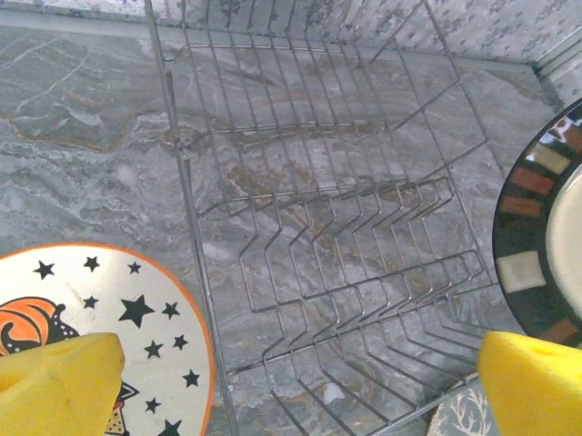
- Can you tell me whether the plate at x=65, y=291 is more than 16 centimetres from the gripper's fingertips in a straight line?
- yes
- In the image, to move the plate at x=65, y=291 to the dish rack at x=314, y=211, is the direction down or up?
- up
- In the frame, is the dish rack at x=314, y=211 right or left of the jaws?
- right
